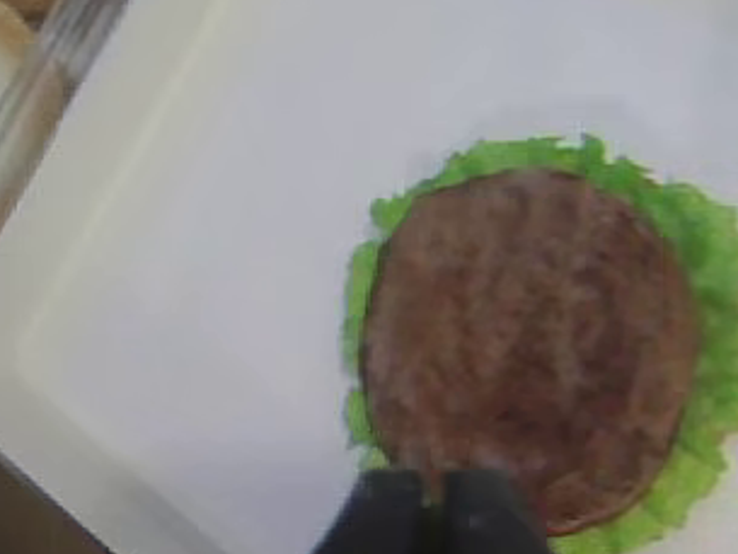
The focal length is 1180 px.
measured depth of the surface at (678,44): 0.336 m
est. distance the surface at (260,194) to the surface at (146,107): 0.057 m
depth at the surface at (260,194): 0.390 m
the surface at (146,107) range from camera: 0.414 m
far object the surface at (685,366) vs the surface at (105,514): the surface at (105,514)
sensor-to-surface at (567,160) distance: 0.318 m
